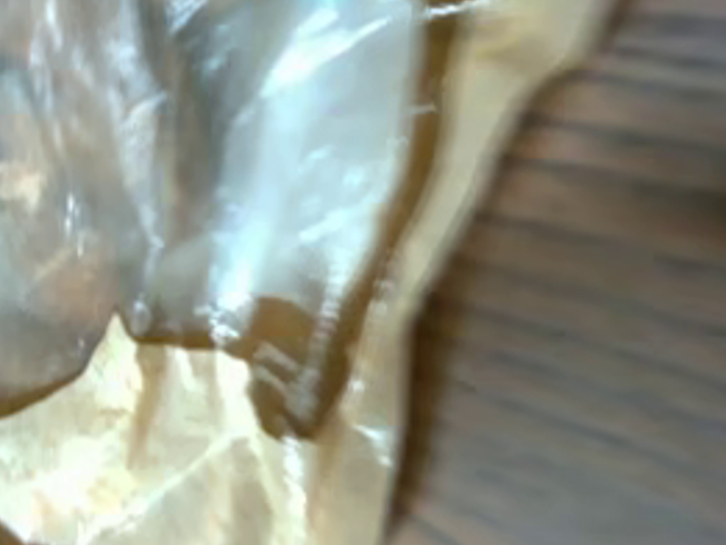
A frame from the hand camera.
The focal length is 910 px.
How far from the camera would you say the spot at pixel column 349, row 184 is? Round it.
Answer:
Around 13 cm.
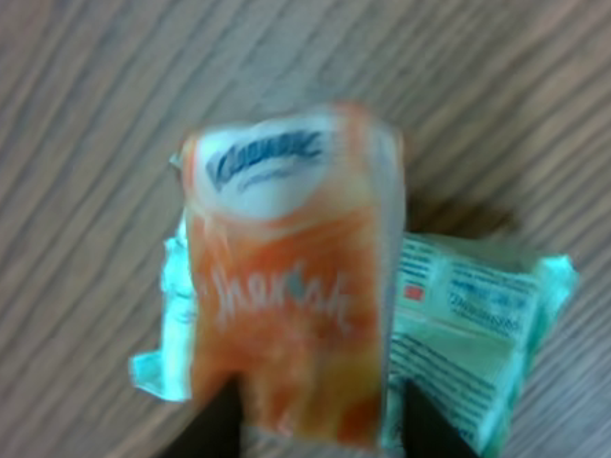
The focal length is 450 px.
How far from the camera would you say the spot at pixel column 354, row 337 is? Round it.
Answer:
Around 10 cm.
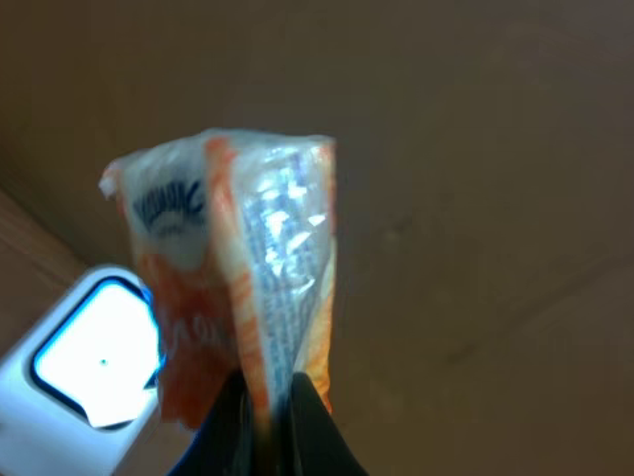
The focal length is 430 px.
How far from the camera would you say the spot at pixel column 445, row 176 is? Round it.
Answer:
Around 26 cm.
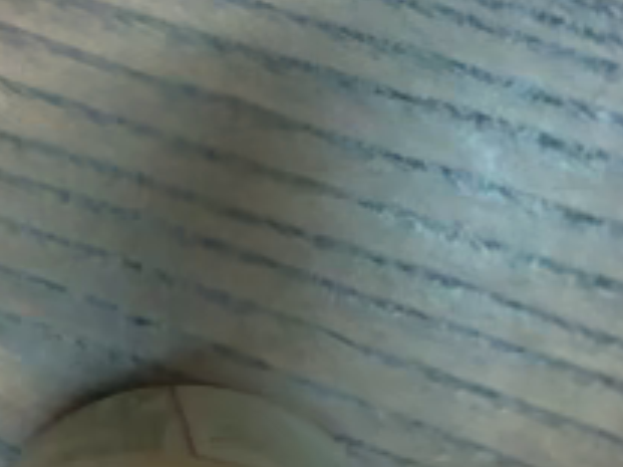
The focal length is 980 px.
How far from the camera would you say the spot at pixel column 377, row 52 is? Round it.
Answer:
Around 15 cm.
